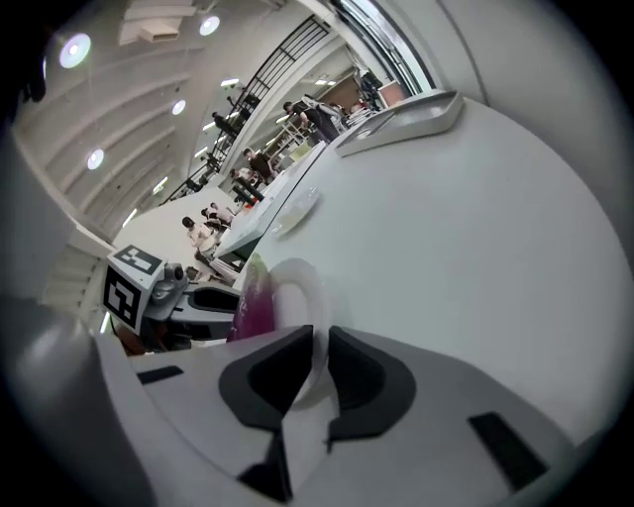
When the spot at pixel column 237, row 291 and the spot at pixel column 441, row 233 are compared by camera distance, the farther is the spot at pixel column 237, row 291.
When the spot at pixel column 296, row 182 and the spot at pixel column 442, row 170 are compared by camera distance, the farther is the spot at pixel column 296, row 182.
When the spot at pixel column 400, row 324 and the spot at pixel column 302, row 180 are compared by camera distance, the farther is the spot at pixel column 302, row 180.
The spot at pixel column 340, row 203 sits 241 mm from the camera.
